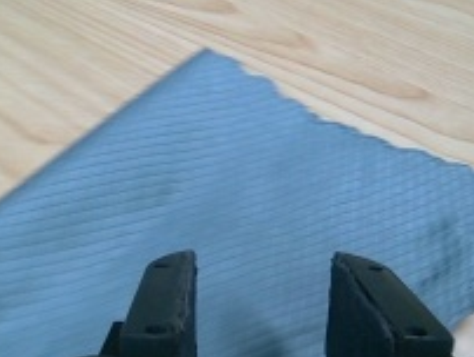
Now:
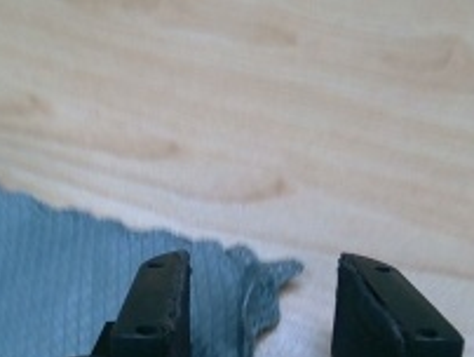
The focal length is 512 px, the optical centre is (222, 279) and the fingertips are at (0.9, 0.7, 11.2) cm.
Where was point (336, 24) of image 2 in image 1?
out of view
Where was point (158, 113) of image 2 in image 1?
[409, 65]
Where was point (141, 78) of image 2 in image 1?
[395, 36]
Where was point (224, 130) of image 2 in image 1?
[468, 87]
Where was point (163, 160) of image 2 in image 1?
[414, 101]
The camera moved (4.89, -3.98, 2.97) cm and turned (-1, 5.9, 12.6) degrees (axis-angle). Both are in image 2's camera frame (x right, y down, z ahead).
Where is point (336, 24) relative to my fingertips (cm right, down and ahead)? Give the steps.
Same point in image 1: out of view, so can't triangulate
Depth ≈ 16.9 cm
Right of the camera = (x - centre x) · depth / focal length = (336 - 222) · 16.9 / 512 = 3.8 cm
Down from the camera = (y - centre y) · depth / focal length = (24 - 279) · 16.9 / 512 = -8.4 cm
Offset = (right, down, depth) - fingertips = (3.8, -8.4, 16.9) - (0.9, 0.7, 11.2) = (2.9, -9.1, 5.7) cm
Between the fingers? no
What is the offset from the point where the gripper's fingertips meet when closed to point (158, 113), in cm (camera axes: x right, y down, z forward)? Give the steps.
Same point in image 1: (409, 65)
Lens distortion: small
Corrected for the turn = (409, 65) rotated by (1, -5.9, -12.6) degrees = (302, 31)
Disparity in x = 302 - 158 = 144 px
Pixels from centre = 302 - 222 = 80 px
Depth = (focal length · move right - pixels from centre · move ahead) / disparity = (512 · 4.89 - 80 · 2.97) / 144 = (2503.68 - 237.6) / 144 = 2266.08 / 144 = 15.7 cm
Right of the camera = (x - centre x) · depth / focal length = (158 - 222) · 15.7 / 512 = -2.0 cm
Down from the camera = (y - centre y) · depth / focal length = (113 - 279) · 15.7 / 512 = -5.1 cm
Offset = (right, down, depth) - fingertips = (-2.0, -5.1, 15.7) - (0.9, 0.7, 11.2) = (-2.9, -5.8, 4.5) cm
Between the fingers? no
